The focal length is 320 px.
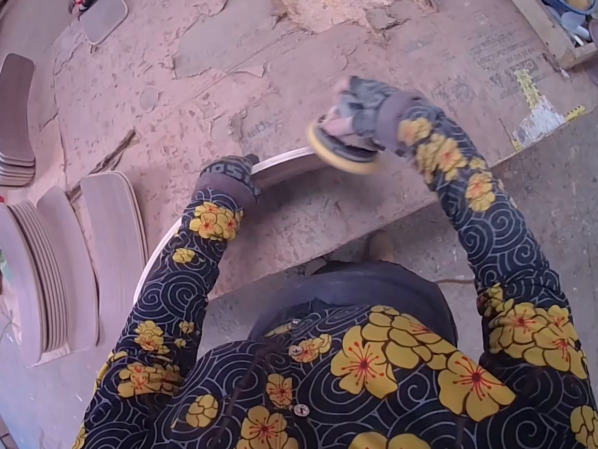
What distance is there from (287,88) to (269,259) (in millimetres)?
367

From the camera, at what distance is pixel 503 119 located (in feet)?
1.762

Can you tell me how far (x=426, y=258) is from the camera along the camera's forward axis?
52.96 inches

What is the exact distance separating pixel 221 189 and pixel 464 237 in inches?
13.05

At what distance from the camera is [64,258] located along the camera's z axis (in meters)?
0.830

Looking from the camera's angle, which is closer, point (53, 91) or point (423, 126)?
point (423, 126)

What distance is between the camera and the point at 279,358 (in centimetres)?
29.3

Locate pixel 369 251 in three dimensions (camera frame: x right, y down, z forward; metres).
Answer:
(0.308, 0.118, 1.369)

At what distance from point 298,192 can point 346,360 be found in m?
0.433

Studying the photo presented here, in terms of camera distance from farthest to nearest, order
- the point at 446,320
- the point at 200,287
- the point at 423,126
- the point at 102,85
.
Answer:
the point at 102,85 > the point at 446,320 > the point at 200,287 > the point at 423,126

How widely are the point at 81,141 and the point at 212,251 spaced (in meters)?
0.731

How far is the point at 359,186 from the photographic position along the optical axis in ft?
2.021

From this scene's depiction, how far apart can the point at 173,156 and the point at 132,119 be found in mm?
190

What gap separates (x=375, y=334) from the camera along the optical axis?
0.259 m

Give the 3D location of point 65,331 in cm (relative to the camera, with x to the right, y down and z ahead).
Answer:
(-74.7, 34.9, 78.3)

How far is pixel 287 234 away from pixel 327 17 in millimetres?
500

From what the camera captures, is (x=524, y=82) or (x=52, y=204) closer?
(x=524, y=82)

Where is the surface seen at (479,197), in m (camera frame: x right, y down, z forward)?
(0.200, -0.030, 0.308)

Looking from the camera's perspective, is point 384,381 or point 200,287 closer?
point 384,381

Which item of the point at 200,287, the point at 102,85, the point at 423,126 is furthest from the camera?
the point at 102,85

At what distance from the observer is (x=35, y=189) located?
0.875 m

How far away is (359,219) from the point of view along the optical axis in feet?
2.027

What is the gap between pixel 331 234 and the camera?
2.073 ft
